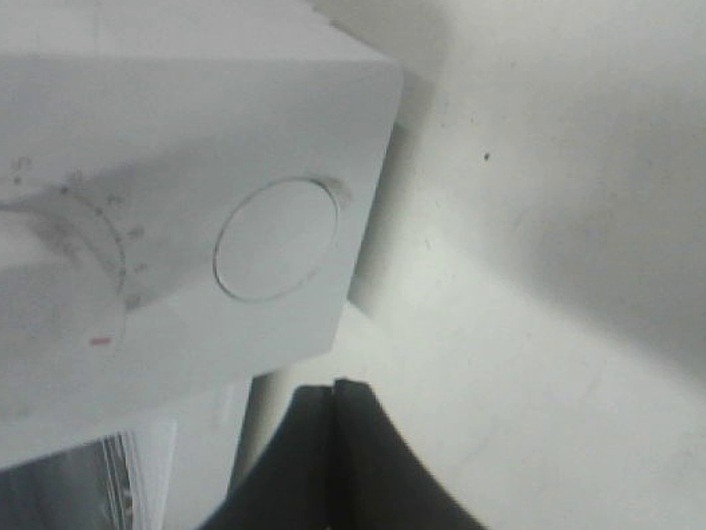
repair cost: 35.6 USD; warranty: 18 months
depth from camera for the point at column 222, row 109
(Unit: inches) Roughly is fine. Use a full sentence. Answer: The picture puts the point at column 222, row 109 at a depth of 5 inches.
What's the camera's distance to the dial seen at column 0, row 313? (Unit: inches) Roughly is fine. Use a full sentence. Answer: The dial seen at column 0, row 313 appears at a camera distance of 4 inches.
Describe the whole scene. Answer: A white appliance with a control panel sits on the left, seen at a tilt, with a round knob marked with numbers and a plain circle beside it. To the right is a mostly bare pale surface with a few small specks and soft shadows. A dark gripper part pokes in from the bottom edge.
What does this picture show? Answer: It shows a tilted close view of a white appliance's control panel next to a pale, mostly bare surface, with a dark gripper part at the bottom.
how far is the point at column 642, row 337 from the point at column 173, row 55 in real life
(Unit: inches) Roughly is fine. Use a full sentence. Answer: Measured point to point, the point at column 173, row 55 and the point at column 642, row 337 are 4 inches apart.
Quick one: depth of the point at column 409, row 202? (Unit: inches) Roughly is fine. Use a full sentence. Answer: The distance from the camera to the point at column 409, row 202 is 7 inches.
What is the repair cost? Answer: 35.6 USD
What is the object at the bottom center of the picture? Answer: It is a dark, pointed shape that looks like part of the gripper.
